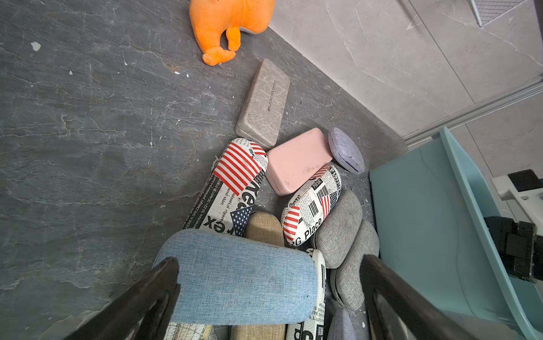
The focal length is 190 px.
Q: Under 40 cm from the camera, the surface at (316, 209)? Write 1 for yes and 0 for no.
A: 1
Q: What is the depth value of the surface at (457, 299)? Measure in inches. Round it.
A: about 11 in
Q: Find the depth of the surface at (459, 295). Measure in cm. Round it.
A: about 28 cm
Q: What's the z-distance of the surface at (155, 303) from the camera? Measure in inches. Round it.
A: about 3 in
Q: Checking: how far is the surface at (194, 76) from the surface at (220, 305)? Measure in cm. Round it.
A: about 28 cm
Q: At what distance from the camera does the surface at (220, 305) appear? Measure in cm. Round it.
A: about 15 cm
